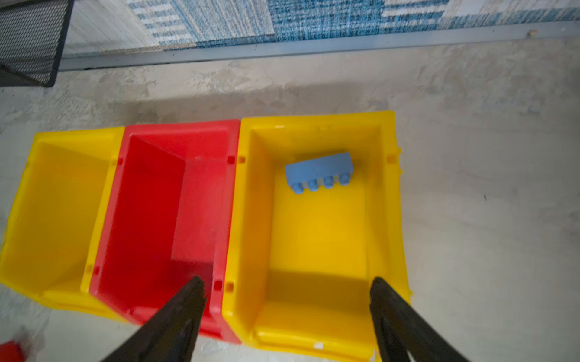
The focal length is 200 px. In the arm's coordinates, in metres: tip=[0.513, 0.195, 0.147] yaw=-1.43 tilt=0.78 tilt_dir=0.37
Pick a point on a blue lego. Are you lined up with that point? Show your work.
Blue lego: pixel (309, 171)
Going straight down, the gripper lands at: (309, 266)
Error right in the picture ≈ 0.006 m
Error up in the picture ≈ 0.082 m
Picture right, in the arm's axes = (cos(yaw), sin(yaw)) = (cos(-1.43), sin(-1.43)) = (0.140, -0.990)
Picture up, in the arm's axes = (-sin(yaw), cos(yaw)) = (0.990, 0.140)
Move = error right * picture right + error up * picture up = 0.006 * (0.140, -0.990) + 0.082 * (0.990, 0.140) = (0.082, 0.006) m
New position = tip + move = (0.513, 0.195) + (0.082, 0.006) = (0.595, 0.201) m
Distance to move = sqrt(0.082^2 + 0.006^2) = 0.082 m
Lined up (within 0.02 m)? 0.082 >= 0.02, so no
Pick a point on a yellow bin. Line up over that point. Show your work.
Yellow bin: pixel (313, 244)
Going straight down, the gripper lands at: (309, 266)
Error right in the picture ≈ 0.004 m
Error up in the picture ≈ 0.020 m
Picture right, in the arm's axes = (cos(yaw), sin(yaw)) = (cos(-1.43), sin(-1.43)) = (0.140, -0.990)
Picture up, in the arm's axes = (-sin(yaw), cos(yaw)) = (0.990, 0.140)
Move = error right * picture right + error up * picture up = 0.004 * (0.140, -0.990) + 0.020 * (0.990, 0.140) = (0.020, -0.001) m
New position = tip + move = (0.513, 0.195) + (0.020, -0.001) = (0.533, 0.194) m
Distance to move = sqrt(0.020^2 + (-0.001)^2) = 0.02002 m
Lined up already (within 0.02 m)? 0.02002 >= 0.02, so no
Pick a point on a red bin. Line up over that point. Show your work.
Red bin: pixel (166, 229)
Going straight down, the gripper lands at: (309, 266)
Error right in the picture ≈ -0.160 m
Error up in the picture ≈ 0.037 m
Picture right, in the arm's axes = (cos(yaw), sin(yaw)) = (cos(-1.43), sin(-1.43)) = (0.140, -0.990)
Picture up, in the arm's axes = (-sin(yaw), cos(yaw)) = (0.990, 0.140)
Move = error right * picture right + error up * picture up = -0.160 * (0.140, -0.990) + 0.037 * (0.990, 0.140) = (0.014, 0.164) m
New position = tip + move = (0.513, 0.195) + (0.014, 0.164) = (0.527, 0.359) m
Distance to move = sqrt(0.014^2 + 0.164^2) = 0.165 m
Lined up already (within 0.02 m)? 0.165 >= 0.02, so no
